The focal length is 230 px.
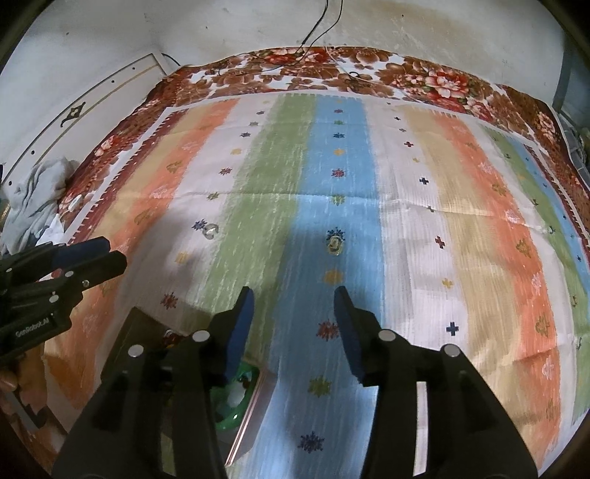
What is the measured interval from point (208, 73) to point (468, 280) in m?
1.07

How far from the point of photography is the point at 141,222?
1.051ft

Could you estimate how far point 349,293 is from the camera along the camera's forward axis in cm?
23.2

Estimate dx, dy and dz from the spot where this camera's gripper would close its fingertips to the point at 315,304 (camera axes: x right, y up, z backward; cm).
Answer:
(2.0, -3.3, -10.0)

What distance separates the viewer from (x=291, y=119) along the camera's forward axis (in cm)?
45.7

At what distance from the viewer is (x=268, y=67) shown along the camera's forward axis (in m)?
0.69

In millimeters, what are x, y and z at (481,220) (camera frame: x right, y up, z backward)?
(293, 27, -266)

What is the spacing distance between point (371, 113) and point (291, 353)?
520mm

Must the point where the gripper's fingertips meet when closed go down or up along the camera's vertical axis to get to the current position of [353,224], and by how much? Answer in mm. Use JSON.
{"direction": "up", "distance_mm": 55}

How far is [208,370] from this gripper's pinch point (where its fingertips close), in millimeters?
73

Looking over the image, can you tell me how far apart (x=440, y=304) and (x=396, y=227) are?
0.375 feet

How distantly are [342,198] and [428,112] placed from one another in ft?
1.48

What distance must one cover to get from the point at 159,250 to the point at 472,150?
0.64 m

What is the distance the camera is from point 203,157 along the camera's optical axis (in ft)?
1.32

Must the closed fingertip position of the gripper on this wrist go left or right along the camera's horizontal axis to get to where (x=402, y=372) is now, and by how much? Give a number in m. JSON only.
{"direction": "right", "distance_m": 0.032}

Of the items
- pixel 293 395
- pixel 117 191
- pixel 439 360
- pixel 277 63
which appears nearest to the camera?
pixel 439 360

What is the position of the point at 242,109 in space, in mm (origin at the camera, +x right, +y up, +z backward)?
(-139, 337, -516)

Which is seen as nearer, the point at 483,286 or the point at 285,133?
the point at 483,286

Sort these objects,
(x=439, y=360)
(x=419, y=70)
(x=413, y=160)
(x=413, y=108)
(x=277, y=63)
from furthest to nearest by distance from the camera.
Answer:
(x=277, y=63) → (x=419, y=70) → (x=413, y=108) → (x=413, y=160) → (x=439, y=360)

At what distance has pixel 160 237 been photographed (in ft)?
0.97

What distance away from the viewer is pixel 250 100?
0.55 m

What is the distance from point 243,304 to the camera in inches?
4.11

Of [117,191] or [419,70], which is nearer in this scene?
[117,191]

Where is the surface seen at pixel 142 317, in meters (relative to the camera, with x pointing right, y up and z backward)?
(-0.139, -0.073, -0.163)

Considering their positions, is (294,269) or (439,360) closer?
(439,360)

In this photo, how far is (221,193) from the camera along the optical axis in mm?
342

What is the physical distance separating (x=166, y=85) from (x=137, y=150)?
54.4 centimetres
